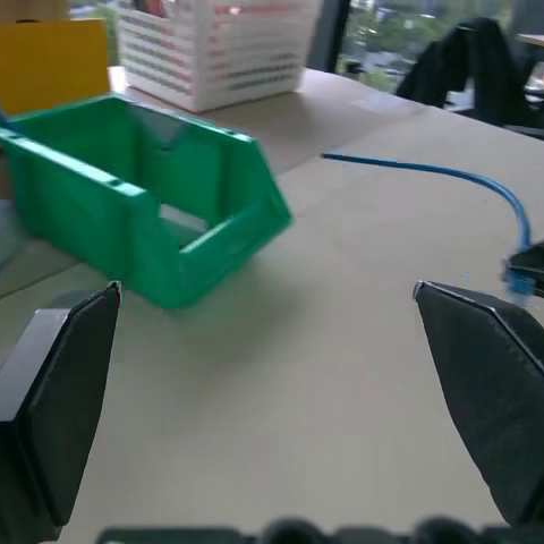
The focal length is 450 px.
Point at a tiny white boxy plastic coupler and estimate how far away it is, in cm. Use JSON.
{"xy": [202, 56], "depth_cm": 52.6}
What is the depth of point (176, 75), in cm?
55.2
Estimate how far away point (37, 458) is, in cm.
6.3
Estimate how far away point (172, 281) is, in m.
0.255
